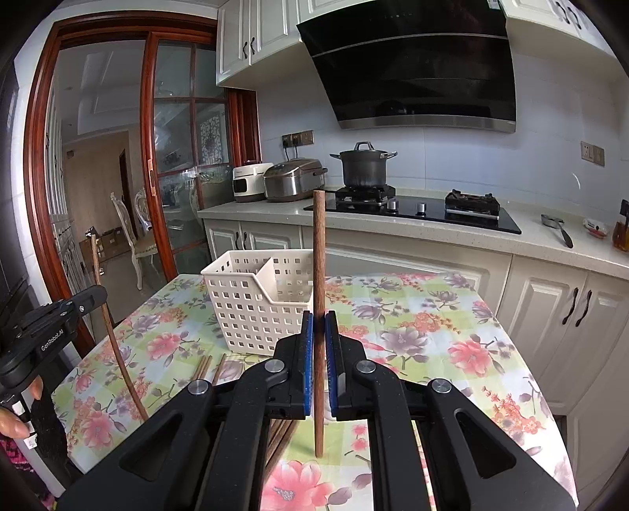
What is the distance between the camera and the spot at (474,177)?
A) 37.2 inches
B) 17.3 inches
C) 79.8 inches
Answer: A
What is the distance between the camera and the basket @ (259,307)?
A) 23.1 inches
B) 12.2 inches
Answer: B
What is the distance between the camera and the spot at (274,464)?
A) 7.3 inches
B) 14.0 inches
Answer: A
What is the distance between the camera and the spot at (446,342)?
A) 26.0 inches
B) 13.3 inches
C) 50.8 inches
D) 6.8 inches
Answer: B
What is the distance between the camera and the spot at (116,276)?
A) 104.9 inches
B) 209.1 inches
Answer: A
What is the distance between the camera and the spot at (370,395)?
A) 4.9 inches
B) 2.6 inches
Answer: B
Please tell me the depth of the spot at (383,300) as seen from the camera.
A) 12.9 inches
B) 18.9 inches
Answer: B
